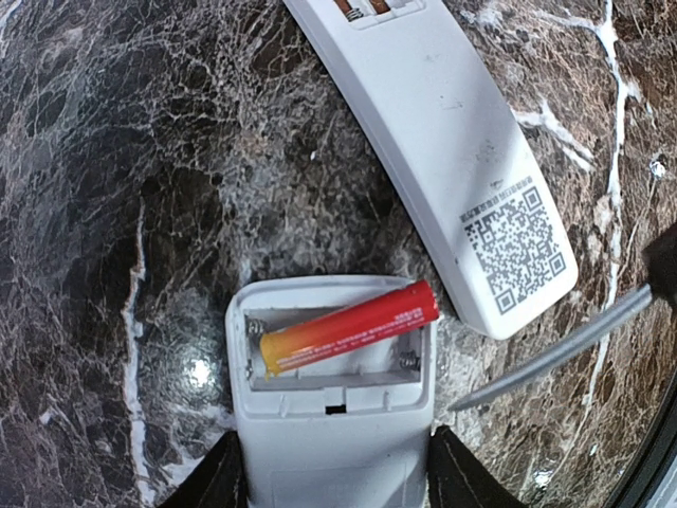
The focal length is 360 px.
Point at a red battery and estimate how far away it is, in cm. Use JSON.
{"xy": [405, 309], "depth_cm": 8.2}
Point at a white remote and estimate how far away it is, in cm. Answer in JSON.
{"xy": [431, 110], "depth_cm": 8.1}
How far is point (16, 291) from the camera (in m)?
0.09
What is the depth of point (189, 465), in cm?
10.1
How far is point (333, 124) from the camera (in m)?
0.10
